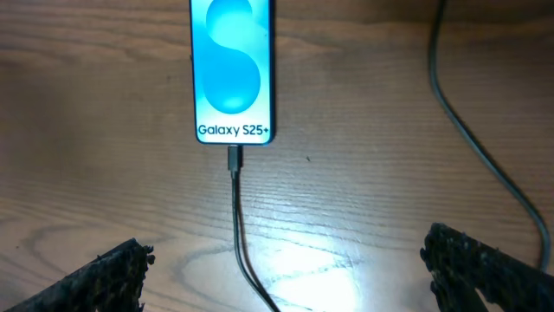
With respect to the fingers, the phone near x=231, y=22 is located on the left.
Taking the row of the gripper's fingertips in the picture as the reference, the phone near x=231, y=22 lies above it.
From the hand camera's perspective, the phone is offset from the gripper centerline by 7.4 cm up.
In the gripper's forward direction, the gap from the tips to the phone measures 18.6 cm.
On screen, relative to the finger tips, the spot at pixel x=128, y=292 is lower.
